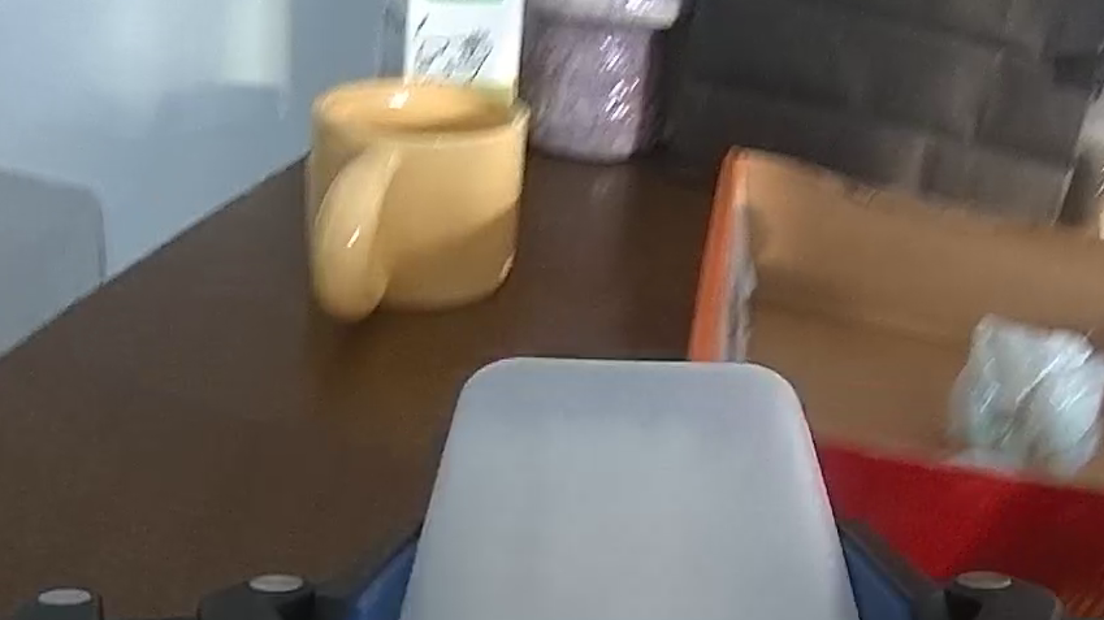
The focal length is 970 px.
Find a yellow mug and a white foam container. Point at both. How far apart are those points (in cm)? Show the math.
Yellow mug: pixel (412, 168), depth: about 38.2 cm
White foam container: pixel (628, 614), depth: about 10.9 cm
Difference across the image: about 12.5 cm
Depth difference = 38.2 - 10.9 = 27.3 cm
Distance = sqrt(difference across the image^2 + depth difference^2) = sqrt(12.5^2 + 27.3^2) = 30.0 cm
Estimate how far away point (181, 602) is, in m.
0.239
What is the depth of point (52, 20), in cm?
79.5
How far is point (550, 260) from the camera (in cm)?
48.2
